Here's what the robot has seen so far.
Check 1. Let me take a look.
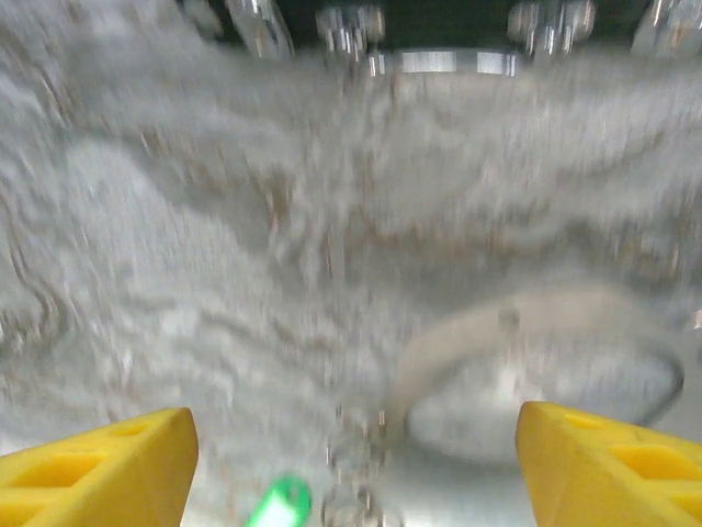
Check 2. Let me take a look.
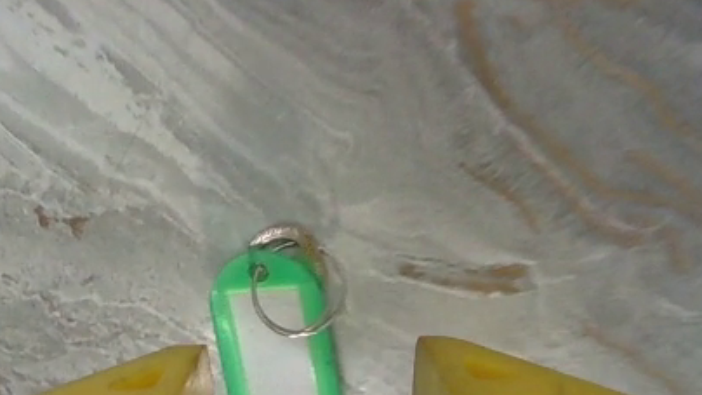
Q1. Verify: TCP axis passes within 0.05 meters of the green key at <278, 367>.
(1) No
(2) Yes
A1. 2

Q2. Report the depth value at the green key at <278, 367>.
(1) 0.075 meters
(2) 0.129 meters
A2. 2

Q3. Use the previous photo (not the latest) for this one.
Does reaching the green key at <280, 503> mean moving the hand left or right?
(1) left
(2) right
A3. 1

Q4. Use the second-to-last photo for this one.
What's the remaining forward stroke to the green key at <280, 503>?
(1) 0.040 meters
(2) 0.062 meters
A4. 2

